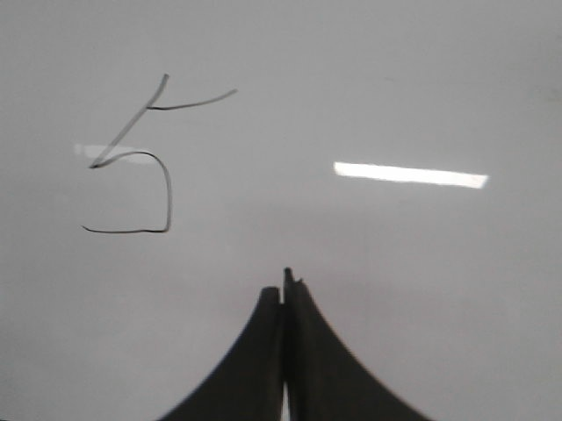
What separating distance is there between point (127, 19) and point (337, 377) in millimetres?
400

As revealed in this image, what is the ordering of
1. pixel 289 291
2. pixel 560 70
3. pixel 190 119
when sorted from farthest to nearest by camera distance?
pixel 190 119, pixel 560 70, pixel 289 291

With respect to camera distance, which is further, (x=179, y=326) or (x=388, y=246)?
(x=179, y=326)

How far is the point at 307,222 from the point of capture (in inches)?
14.08

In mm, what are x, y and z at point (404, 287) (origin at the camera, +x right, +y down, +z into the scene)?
(99, 68, 341)

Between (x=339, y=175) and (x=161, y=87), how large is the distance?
0.177 meters

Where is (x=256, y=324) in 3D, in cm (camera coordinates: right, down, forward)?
(-0.5, 2.6, 9.1)

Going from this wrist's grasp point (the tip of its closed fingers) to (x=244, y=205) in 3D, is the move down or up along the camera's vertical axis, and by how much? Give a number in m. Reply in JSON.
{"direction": "up", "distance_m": 0.027}

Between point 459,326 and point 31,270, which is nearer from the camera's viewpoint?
point 459,326

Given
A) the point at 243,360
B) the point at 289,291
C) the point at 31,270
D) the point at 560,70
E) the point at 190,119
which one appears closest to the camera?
the point at 243,360

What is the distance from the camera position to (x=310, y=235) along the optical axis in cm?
35.7

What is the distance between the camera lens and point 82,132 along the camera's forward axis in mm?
401

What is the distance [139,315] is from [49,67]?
24.4 cm

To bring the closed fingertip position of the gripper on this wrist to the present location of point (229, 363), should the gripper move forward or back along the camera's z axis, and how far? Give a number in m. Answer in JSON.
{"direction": "back", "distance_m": 0.039}

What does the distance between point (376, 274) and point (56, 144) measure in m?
0.312

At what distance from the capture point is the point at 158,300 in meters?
0.386

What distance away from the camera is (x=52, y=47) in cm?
40.7

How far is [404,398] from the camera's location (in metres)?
0.342

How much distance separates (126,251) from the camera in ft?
1.286

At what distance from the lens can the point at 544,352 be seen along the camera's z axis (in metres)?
0.321

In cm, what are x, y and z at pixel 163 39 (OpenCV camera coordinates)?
(-10.1, -14.3, 38.5)

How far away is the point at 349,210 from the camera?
35.1 cm

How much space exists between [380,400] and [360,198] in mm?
289

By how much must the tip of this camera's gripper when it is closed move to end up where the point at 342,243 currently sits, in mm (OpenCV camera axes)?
(49, 3, 235)

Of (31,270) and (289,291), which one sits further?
(31,270)

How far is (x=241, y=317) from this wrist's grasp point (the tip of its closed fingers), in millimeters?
265

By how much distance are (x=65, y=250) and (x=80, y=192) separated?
5.6cm
